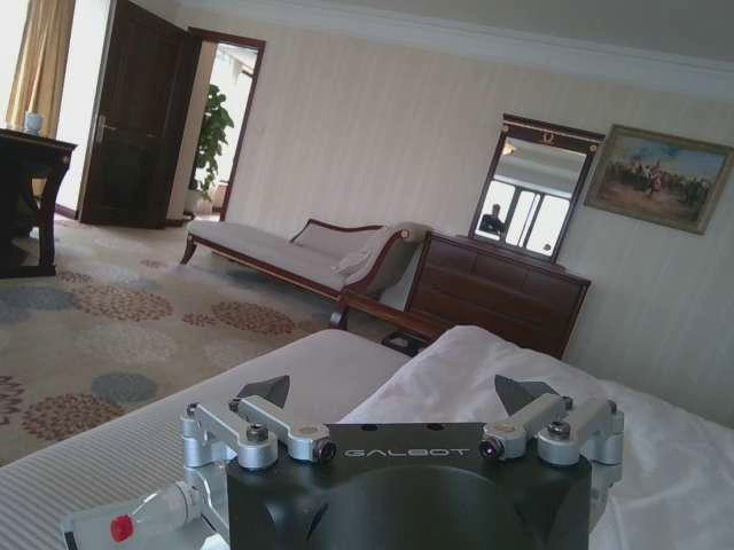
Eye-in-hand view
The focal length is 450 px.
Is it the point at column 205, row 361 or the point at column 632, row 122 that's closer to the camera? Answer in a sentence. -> That's the point at column 205, row 361.
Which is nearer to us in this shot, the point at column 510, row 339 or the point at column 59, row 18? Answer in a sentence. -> That's the point at column 510, row 339.
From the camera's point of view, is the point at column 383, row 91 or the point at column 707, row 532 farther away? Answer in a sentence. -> The point at column 383, row 91 is more distant.
